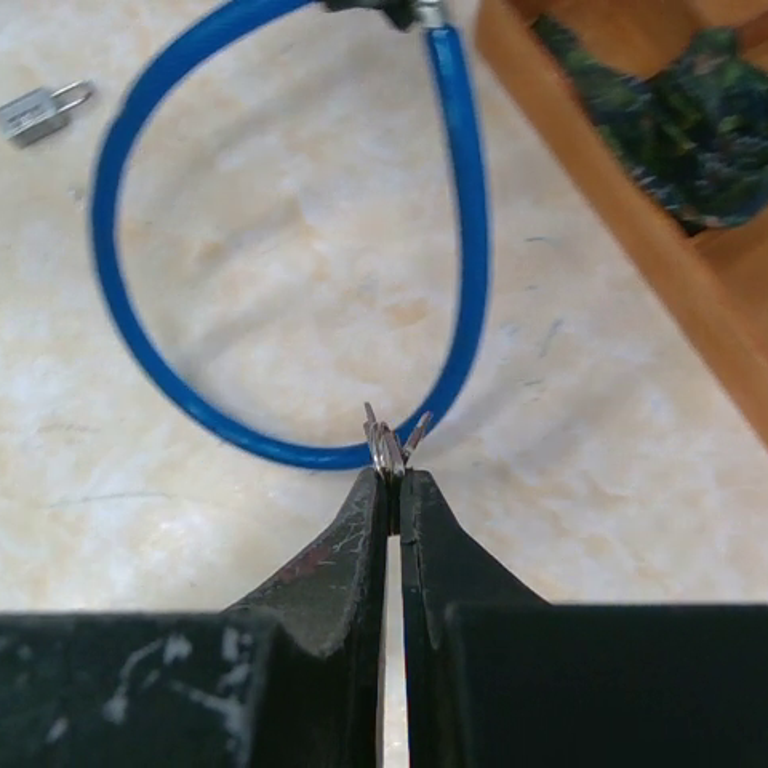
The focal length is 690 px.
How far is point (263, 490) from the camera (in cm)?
35.5
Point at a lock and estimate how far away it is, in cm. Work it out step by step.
Pixel: (32, 119)
Edges: (1, 132), (93, 86)
Size in the image = sqrt((93 - 1)**2 + (132 - 86)**2) = 103 px
Physical size ~ 5.5 cm
Distance from the camera = focal length * physical size / size in the image = 690 * 5.5 / 103 = 36.8 cm
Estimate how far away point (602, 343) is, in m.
0.374
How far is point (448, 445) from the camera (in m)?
0.362
